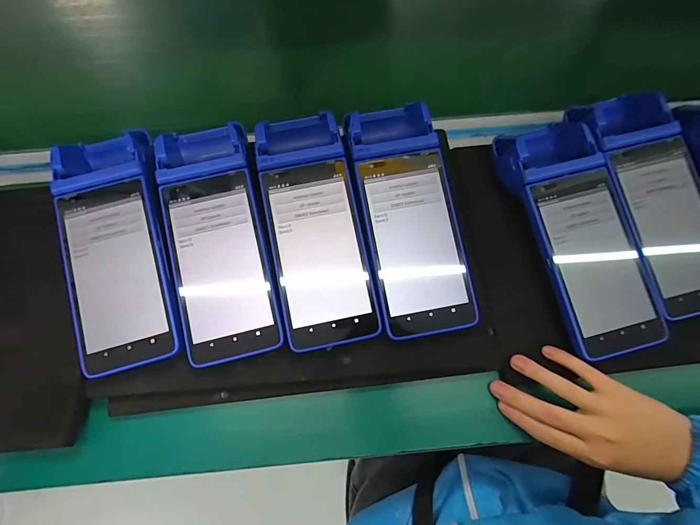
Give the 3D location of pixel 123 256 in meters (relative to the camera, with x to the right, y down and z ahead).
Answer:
(-0.196, -0.005, 0.310)

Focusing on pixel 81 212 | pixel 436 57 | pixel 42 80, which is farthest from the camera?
pixel 436 57

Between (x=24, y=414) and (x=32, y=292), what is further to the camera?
(x=32, y=292)

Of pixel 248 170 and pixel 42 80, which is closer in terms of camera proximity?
pixel 248 170

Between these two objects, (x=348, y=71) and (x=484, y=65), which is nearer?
(x=348, y=71)

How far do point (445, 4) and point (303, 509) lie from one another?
151.2cm

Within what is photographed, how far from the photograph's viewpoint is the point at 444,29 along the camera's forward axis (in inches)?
49.27

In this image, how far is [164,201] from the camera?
0.316 m

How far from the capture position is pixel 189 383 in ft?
1.020

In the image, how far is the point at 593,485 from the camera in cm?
36.8

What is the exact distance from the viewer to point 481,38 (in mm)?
1144

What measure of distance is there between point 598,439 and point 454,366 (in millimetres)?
119

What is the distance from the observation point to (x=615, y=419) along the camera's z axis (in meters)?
0.287

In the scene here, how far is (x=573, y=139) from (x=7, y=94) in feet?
3.312

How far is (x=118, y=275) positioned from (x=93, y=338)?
5.6 centimetres

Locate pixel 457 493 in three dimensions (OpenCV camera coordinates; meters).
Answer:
(0.113, 0.244, 0.379)

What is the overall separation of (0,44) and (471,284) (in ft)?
3.152

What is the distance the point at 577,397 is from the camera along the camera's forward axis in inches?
11.50

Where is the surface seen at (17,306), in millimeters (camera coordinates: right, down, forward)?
(-306, 41, 329)

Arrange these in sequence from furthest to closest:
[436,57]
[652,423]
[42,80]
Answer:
1. [436,57]
2. [42,80]
3. [652,423]

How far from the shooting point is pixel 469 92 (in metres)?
1.269

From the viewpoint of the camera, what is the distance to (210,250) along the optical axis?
312 millimetres

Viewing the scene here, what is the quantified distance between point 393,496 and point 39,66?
1032mm
